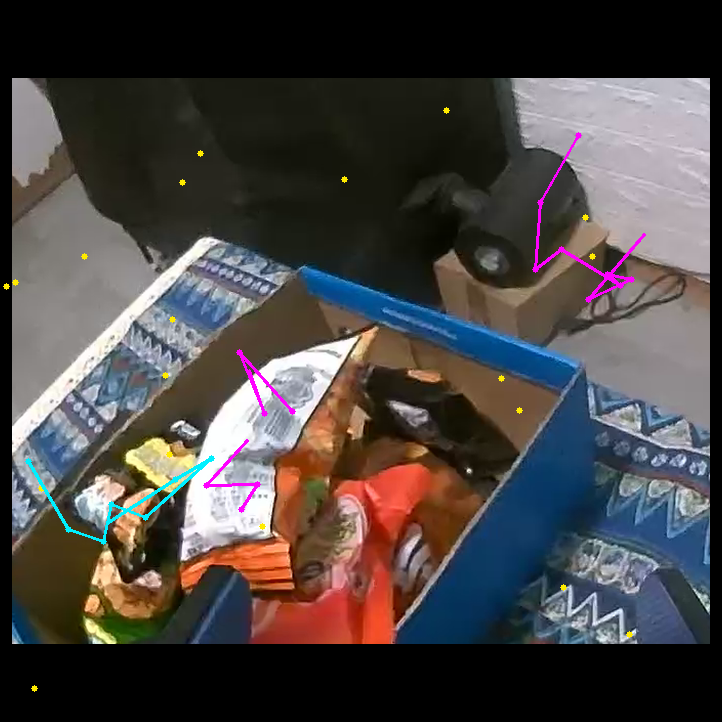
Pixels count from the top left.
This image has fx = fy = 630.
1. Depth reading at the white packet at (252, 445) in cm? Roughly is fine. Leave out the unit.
28
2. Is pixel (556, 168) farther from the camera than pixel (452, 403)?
Yes.
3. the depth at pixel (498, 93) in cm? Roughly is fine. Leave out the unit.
90
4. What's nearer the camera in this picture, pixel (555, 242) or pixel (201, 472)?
pixel (201, 472)
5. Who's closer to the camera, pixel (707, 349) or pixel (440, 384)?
pixel (440, 384)
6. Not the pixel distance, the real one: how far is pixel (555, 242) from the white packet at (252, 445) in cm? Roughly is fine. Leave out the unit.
75
